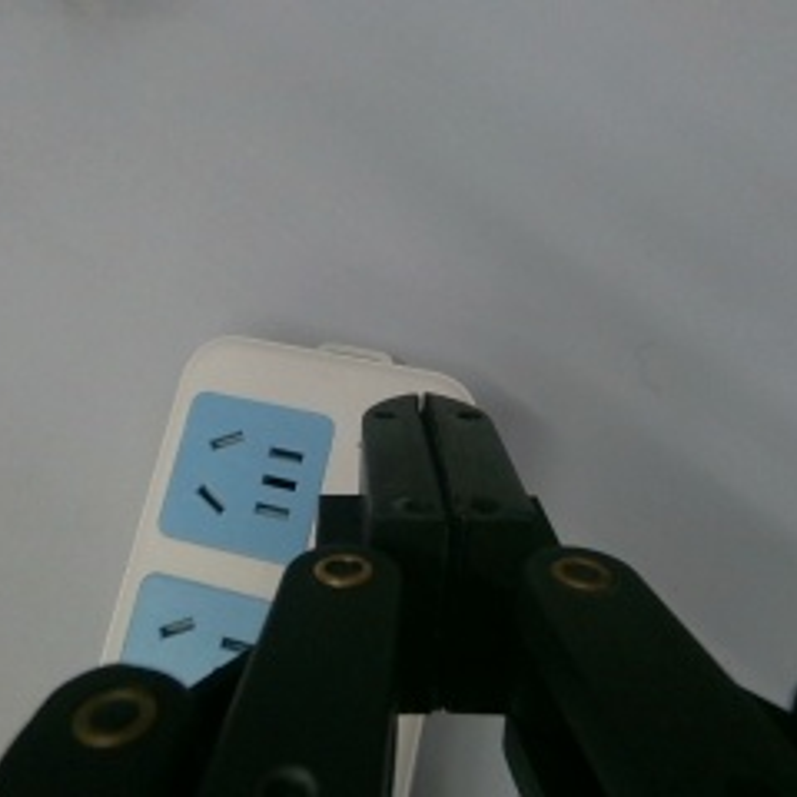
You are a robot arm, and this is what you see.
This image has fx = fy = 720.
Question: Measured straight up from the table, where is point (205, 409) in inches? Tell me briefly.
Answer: Its height is 1.2 in.

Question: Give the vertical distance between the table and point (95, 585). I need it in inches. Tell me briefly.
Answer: It's 0.0 in up.

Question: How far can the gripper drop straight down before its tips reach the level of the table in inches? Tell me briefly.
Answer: The tips are 2.9 in up.

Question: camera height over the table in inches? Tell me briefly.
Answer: The camera is at 7.3 in.

